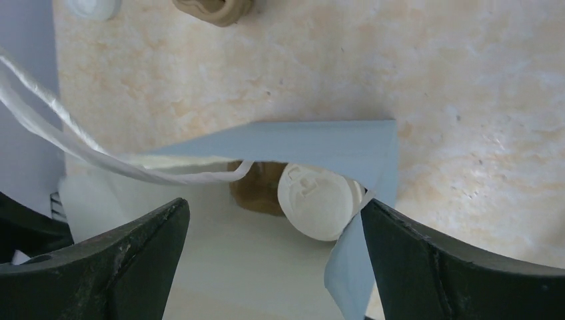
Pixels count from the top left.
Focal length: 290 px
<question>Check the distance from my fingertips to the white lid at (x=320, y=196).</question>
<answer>13.0 centimeters</answer>
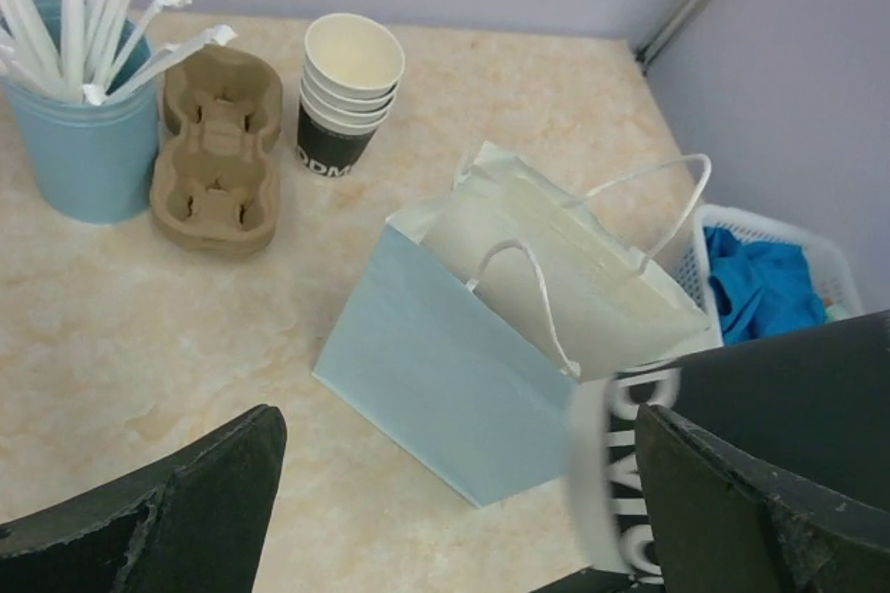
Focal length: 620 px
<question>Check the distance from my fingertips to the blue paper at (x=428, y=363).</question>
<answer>30.2 centimeters</answer>
